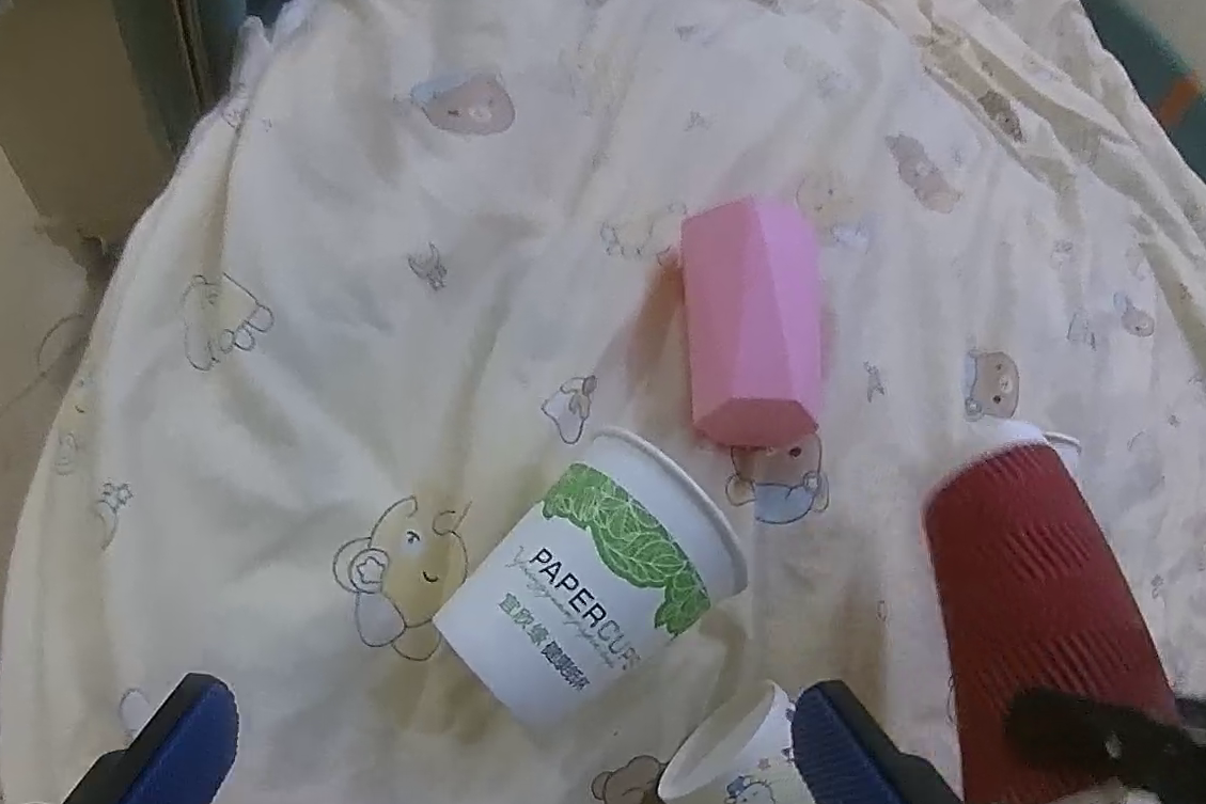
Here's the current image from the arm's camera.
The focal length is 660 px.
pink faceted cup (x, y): column 755, row 324
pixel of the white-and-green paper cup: column 595, row 574
